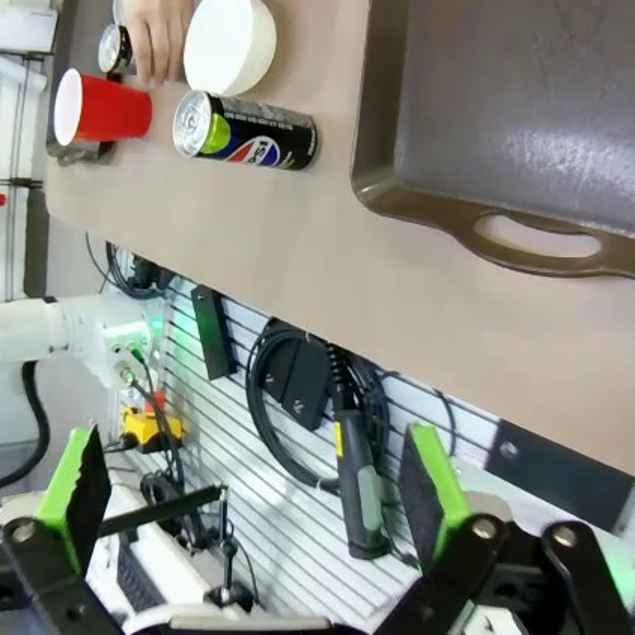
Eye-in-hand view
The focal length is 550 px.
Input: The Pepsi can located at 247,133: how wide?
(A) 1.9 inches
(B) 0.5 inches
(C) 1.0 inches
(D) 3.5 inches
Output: A
